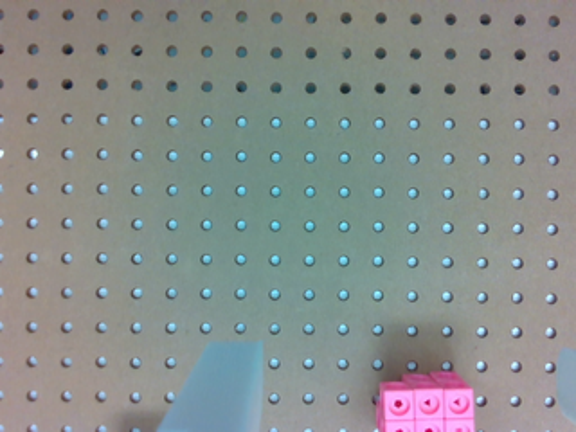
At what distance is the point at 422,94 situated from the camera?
0.401 metres

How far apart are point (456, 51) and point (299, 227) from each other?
0.170 metres

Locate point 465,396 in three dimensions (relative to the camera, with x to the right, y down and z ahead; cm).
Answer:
(11.5, 11.9, 36.3)

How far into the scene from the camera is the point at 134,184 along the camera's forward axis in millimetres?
400

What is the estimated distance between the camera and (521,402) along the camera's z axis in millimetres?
403

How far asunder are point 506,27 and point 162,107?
254 millimetres

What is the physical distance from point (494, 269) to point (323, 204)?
0.132 meters

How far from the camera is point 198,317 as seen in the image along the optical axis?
15.73 inches

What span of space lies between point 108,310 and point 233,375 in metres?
0.298

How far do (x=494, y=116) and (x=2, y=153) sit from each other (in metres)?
0.354

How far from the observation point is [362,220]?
0.400 m

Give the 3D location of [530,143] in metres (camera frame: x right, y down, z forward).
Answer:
(0.174, -0.052, 0.402)

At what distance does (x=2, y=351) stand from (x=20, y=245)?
77mm

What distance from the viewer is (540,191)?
1.318ft

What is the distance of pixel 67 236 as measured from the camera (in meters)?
0.399

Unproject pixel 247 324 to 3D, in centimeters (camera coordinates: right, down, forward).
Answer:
(-3.0, 8.0, 40.0)

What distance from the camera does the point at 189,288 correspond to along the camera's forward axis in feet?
1.311

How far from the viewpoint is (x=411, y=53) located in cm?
40.5
